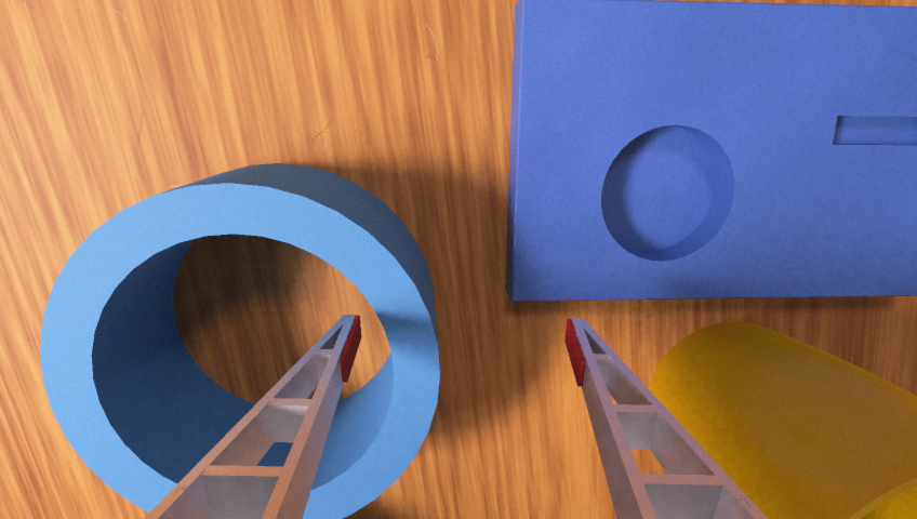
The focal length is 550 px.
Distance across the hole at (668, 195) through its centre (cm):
4.3
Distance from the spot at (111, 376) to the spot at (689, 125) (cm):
17.9
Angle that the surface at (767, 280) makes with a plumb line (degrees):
90
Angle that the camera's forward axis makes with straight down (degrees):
16
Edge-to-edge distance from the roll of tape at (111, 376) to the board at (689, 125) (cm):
2.5
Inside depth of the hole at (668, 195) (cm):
1.2
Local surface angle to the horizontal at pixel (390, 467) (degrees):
0
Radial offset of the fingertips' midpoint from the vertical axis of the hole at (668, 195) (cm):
7.2
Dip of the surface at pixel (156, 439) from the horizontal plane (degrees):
90
